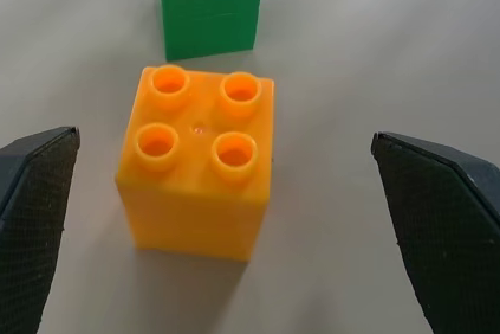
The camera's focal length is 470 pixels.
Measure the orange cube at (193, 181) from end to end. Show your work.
True size ≈ 4.6 cm
Opposite edges: (185, 251), (206, 72)
Size in pixels = √((206 - 185)² + (251 - 72)²) = 180 px
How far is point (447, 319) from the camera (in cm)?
7.4
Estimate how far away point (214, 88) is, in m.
0.114
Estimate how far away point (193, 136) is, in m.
0.107
